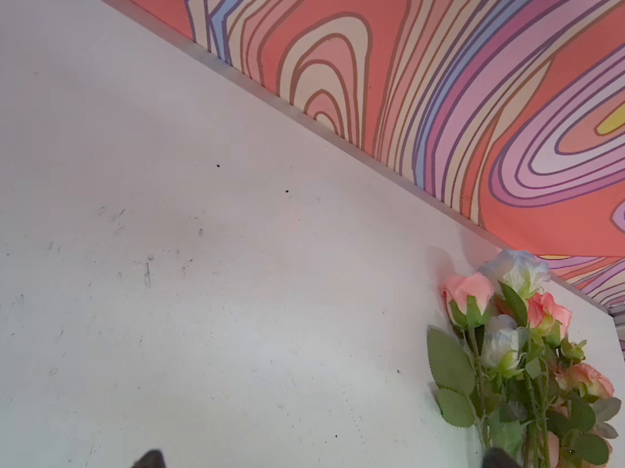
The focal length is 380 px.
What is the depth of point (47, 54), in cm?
28.5
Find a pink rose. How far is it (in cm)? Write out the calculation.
Location: (461, 286)
Opposite edges: (442, 295), (494, 292)
Size in pixels = sqrt((494 - 442)^2 + (295 - 292)^2) = 52 px
Real size ≈ 5.6 cm
Depth = focal length * real size / size in pixels = 380 * 5.6 / 52 = 40.9 cm
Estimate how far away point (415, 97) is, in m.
0.427
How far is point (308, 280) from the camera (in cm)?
35.0
